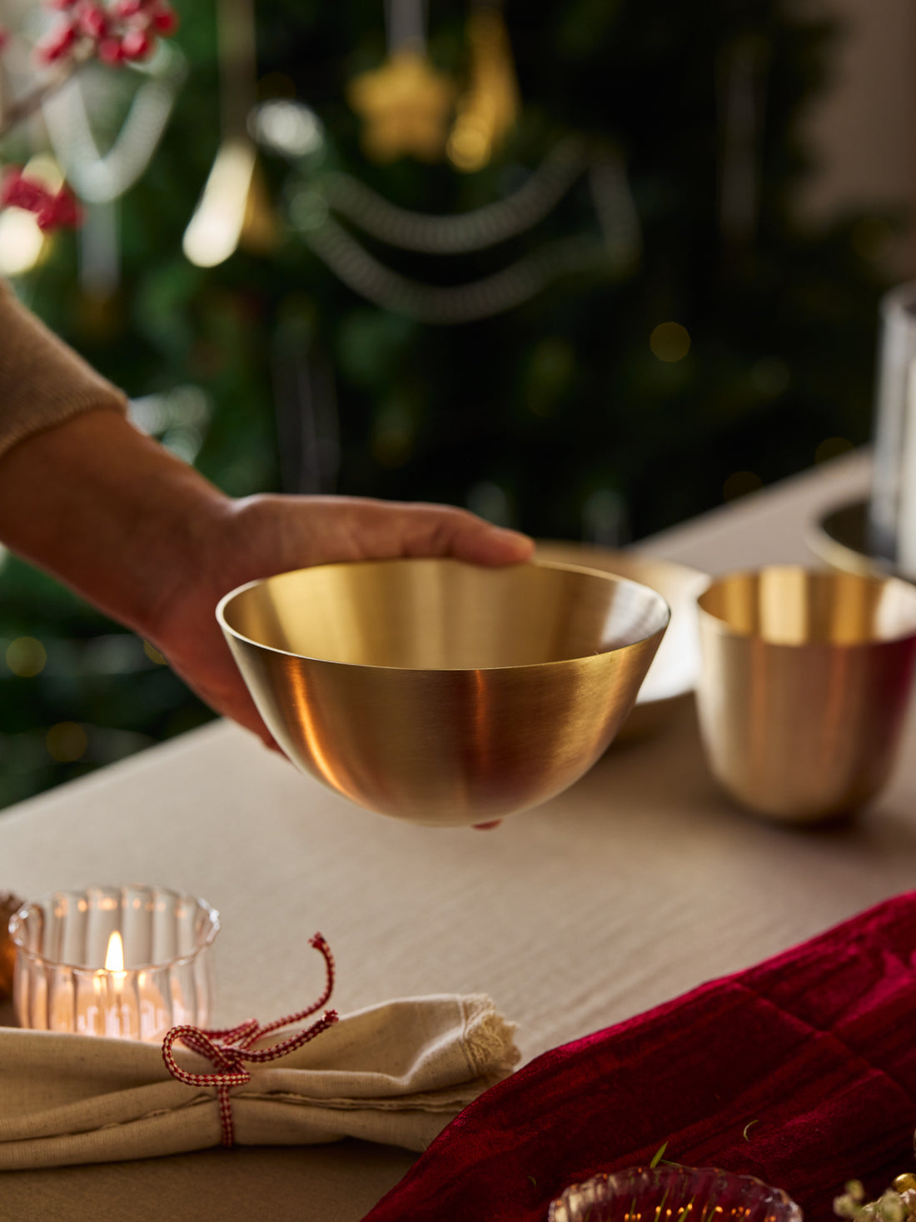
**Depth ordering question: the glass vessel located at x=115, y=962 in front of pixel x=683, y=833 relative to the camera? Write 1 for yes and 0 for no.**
1

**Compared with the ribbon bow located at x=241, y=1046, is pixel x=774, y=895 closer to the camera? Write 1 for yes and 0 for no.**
0

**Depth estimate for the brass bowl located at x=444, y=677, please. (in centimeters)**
The camera is 62.1cm from the brass bowl located at x=444, y=677.

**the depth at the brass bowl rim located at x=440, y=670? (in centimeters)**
Close to 61.6cm.

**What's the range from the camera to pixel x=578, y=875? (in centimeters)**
86.3cm.

